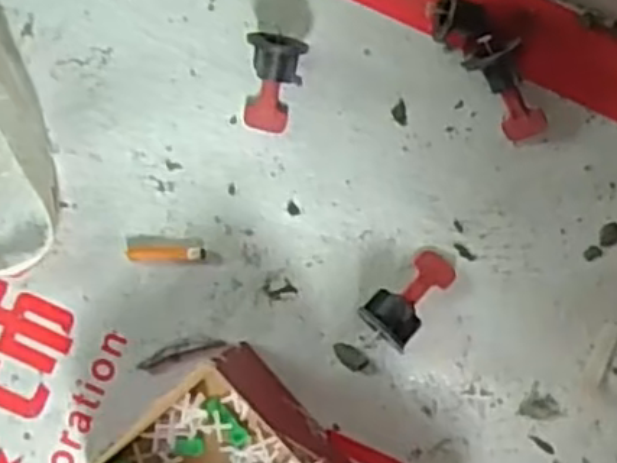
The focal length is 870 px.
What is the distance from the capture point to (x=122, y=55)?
1.603 ft

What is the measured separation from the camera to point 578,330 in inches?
17.82

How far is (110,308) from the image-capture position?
50.0 cm

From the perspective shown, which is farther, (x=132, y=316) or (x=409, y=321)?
(x=132, y=316)

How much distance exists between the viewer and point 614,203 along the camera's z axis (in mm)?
446

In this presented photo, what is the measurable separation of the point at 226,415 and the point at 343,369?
6.7 centimetres

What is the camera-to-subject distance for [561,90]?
0.45 metres

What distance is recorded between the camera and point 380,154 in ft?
1.52

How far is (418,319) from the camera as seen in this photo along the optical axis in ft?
1.50

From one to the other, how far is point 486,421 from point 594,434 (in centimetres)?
5.9

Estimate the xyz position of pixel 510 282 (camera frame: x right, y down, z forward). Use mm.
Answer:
(109, 28, 458)

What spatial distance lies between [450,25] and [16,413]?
0.32 meters

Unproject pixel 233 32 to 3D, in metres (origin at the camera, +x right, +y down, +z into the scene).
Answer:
(-0.039, -0.108, 0.476)

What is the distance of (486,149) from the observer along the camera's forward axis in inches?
17.97

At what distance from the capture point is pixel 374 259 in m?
0.47

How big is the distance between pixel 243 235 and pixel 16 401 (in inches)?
6.24

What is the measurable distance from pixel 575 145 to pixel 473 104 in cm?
5.9

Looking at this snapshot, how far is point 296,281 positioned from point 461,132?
0.12m

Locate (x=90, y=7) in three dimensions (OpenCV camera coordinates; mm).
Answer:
(-116, -122, 488)
